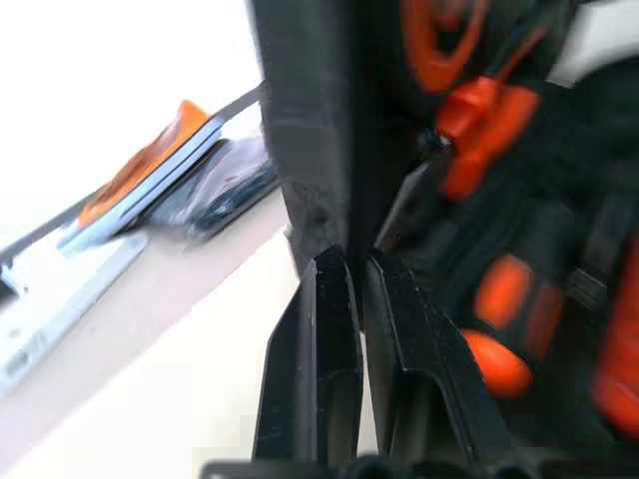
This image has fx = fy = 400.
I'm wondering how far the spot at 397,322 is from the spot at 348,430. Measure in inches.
About 0.8 inches.
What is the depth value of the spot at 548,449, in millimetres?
About 104 millimetres.
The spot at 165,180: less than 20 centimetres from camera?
No.
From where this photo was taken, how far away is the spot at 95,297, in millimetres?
About 339 millimetres.
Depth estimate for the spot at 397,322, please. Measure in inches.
About 2.6 inches.
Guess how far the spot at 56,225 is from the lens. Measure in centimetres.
About 65.6 centimetres.
